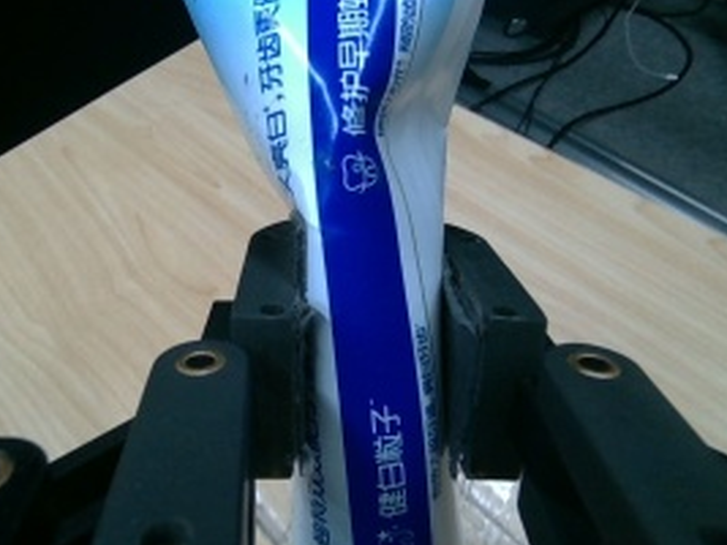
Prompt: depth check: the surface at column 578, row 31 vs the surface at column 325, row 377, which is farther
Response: the surface at column 578, row 31

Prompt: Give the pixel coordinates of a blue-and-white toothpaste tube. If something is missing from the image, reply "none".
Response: column 366, row 262

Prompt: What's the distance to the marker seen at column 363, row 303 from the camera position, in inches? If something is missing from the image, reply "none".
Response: none

